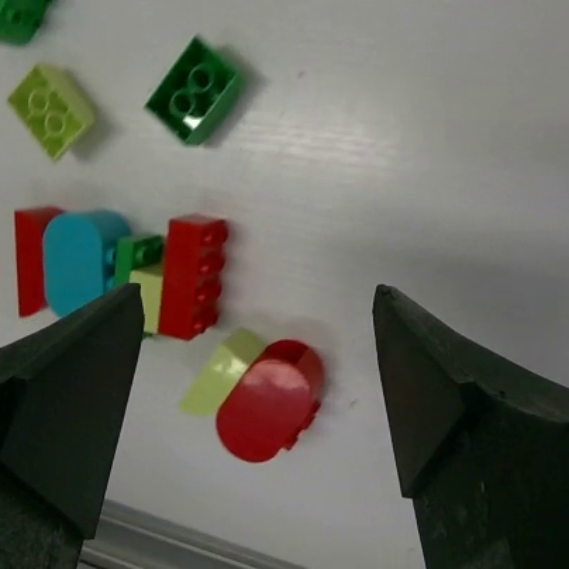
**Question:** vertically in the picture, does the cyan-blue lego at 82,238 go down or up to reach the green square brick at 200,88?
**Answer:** Up.

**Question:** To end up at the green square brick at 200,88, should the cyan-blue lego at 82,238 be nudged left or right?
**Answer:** Right.

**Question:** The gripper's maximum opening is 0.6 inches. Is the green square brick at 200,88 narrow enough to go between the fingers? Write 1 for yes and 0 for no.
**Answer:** 0

